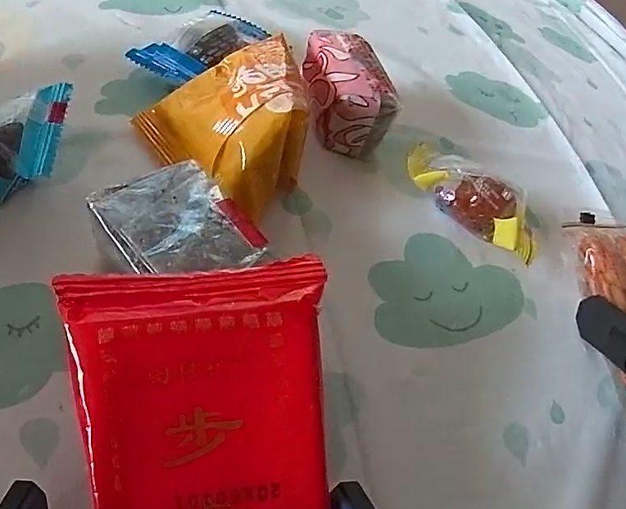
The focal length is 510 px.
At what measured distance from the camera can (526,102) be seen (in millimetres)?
286

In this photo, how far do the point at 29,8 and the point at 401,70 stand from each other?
0.675ft

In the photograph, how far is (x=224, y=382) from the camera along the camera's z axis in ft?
0.33

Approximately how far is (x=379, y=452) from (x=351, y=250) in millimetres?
70

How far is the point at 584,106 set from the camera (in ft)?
1.05

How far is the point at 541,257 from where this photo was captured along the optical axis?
0.684ft

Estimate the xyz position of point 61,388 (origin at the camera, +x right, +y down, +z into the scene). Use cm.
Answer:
(-6.9, 3.6, 12.4)

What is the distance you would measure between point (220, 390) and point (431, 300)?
0.322 ft

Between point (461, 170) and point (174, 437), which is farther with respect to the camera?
point (461, 170)

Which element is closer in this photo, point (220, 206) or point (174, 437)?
point (174, 437)

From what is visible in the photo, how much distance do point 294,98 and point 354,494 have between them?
119 millimetres

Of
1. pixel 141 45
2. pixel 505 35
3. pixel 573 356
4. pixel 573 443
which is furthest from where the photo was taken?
pixel 505 35

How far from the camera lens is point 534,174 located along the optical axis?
9.56 inches

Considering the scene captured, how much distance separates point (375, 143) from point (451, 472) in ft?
0.42

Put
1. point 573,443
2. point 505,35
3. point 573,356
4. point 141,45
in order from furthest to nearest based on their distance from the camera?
point 505,35 > point 141,45 > point 573,356 > point 573,443

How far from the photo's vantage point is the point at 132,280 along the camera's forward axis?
0.338 ft

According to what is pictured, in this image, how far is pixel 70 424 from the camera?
11.9 cm

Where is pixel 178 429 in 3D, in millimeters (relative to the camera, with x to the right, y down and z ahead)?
(-27, 36, 96)

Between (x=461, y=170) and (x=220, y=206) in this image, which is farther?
(x=461, y=170)

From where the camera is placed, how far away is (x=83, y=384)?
0.308 feet

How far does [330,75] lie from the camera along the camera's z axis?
18.9 cm

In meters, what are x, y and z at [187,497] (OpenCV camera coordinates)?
(-0.025, 0.050, 0.093)

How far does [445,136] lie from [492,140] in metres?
0.03
